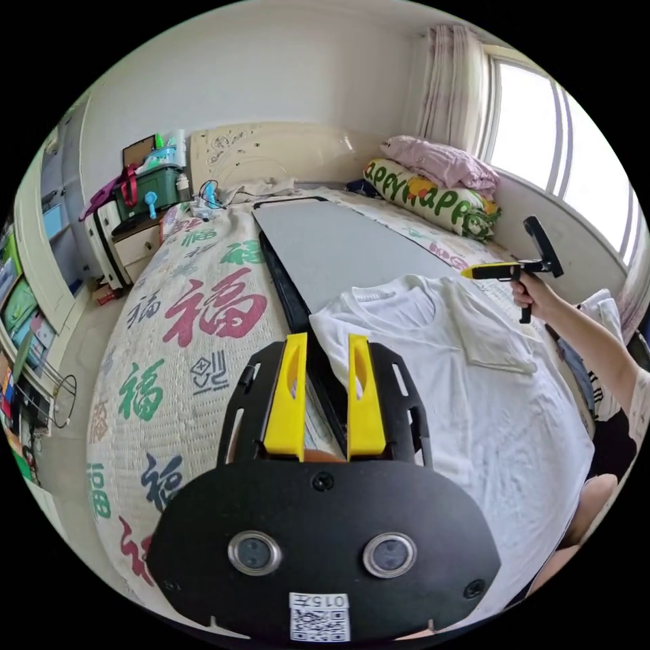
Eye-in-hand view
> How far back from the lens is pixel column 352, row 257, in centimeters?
57.6 cm
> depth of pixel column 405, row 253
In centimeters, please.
63.4 cm
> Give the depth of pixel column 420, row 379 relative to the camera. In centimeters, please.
29.4 cm
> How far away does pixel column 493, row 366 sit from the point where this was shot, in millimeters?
307 mm
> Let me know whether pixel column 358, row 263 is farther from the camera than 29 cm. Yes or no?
yes
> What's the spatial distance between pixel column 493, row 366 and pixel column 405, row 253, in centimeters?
48.1 cm
